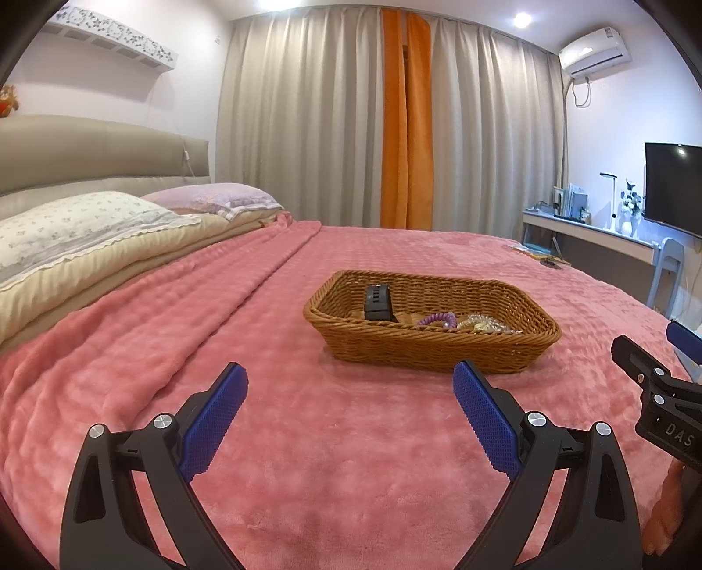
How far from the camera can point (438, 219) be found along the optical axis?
203.7 centimetres

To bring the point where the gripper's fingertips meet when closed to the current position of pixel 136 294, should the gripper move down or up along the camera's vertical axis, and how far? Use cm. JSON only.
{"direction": "up", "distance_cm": 2.8}

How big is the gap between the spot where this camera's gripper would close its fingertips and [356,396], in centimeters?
12.4

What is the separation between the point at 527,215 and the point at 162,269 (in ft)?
7.962

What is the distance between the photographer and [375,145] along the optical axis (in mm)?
1830

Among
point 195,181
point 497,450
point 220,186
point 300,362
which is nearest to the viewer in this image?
point 497,450

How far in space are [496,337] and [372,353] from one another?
0.129m

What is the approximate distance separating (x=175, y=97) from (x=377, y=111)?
1.485 m

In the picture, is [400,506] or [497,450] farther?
[400,506]

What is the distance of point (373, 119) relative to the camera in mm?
1765

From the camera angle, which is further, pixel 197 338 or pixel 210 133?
pixel 210 133

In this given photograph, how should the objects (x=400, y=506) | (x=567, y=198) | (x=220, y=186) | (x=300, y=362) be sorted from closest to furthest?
(x=400, y=506) < (x=300, y=362) < (x=220, y=186) < (x=567, y=198)

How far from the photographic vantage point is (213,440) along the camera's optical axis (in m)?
0.074

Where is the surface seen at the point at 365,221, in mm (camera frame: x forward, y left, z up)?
(2040, -115, 534)

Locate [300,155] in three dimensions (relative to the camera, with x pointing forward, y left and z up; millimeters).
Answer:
(1880, 390, 1046)

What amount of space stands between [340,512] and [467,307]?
34.2 centimetres

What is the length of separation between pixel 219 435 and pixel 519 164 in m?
2.566

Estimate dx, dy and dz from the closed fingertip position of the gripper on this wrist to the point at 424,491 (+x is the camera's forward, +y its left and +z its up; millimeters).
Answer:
(9, -50, -100)

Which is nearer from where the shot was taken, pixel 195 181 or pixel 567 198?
pixel 195 181

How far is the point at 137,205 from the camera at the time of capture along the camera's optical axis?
46.2cm

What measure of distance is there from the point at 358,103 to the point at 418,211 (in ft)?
3.254

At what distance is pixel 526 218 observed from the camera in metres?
1.894

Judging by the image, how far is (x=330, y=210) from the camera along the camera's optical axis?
2.006 metres

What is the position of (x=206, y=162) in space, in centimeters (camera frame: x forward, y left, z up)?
(143.6, 93.8, 84.0)

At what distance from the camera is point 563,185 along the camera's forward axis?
70.54 inches

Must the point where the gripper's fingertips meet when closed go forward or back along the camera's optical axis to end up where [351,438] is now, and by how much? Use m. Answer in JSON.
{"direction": "forward", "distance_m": 0.059}

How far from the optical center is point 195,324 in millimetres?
323
